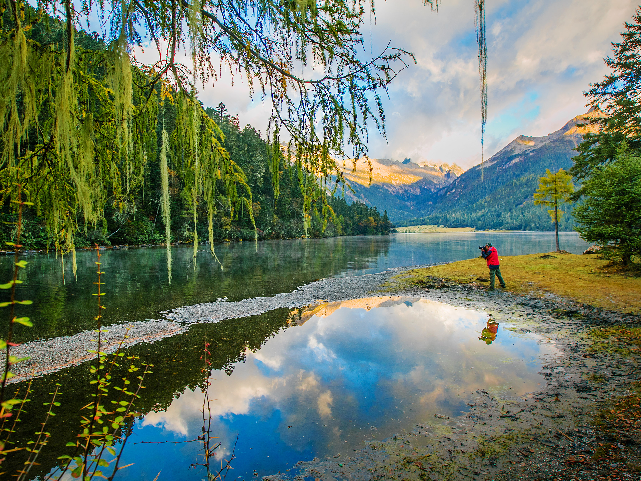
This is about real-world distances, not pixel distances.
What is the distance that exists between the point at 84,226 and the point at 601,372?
30.6 ft

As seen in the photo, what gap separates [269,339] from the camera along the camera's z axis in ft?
31.6

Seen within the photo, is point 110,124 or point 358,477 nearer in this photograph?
point 110,124

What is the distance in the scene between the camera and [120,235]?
43.7 metres

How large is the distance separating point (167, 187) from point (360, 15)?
2410 millimetres

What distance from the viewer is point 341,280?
2137 centimetres

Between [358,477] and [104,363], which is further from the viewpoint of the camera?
[104,363]

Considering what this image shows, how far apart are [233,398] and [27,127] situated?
5.37 metres

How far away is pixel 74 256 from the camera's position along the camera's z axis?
3405 mm

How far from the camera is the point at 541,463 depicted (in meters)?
3.98

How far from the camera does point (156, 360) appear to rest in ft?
26.1

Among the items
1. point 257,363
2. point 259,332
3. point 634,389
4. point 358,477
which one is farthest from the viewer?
point 259,332

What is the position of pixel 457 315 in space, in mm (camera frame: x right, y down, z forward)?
(5033, 2791, 11410)

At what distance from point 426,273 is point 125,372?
60.4 ft

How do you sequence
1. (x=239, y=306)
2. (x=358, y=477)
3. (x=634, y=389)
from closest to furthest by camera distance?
(x=358, y=477)
(x=634, y=389)
(x=239, y=306)

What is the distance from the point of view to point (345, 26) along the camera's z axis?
3074 millimetres

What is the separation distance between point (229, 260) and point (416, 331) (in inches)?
1022

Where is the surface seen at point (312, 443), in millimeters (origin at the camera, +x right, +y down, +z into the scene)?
(-117, 3164, 4798)

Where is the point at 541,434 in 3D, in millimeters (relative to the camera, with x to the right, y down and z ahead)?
(3326, 2923, 4571)

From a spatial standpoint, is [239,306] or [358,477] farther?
[239,306]

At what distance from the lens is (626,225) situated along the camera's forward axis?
14.2 metres

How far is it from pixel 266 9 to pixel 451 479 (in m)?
5.66

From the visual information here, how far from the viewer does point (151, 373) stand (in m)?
7.15
